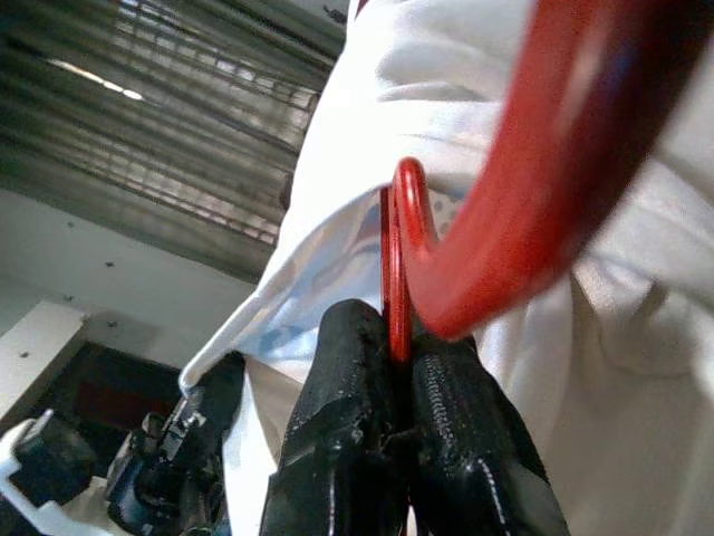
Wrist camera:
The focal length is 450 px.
**Question:** For my depth test, please say which of pixel (183,513) and pixel (576,108) is the farther object.
**Answer:** pixel (183,513)

**Question:** For my depth test, please say which of pixel (354,299) and pixel (16,452) is the farther object.
**Answer:** pixel (16,452)

**Question:** For my depth test, please say which of pixel (594,40) and pixel (498,402) is the farther object.
**Answer:** pixel (498,402)

**Question:** Distance of pixel (57,443) from the lens in cm? Leave out the unit.
**Answer:** 24.2

**Question:** How far would I have to move to get from pixel (16,452) to pixel (594,40) in a straight line in cm? Leave out the unit.
**Answer:** 29.2

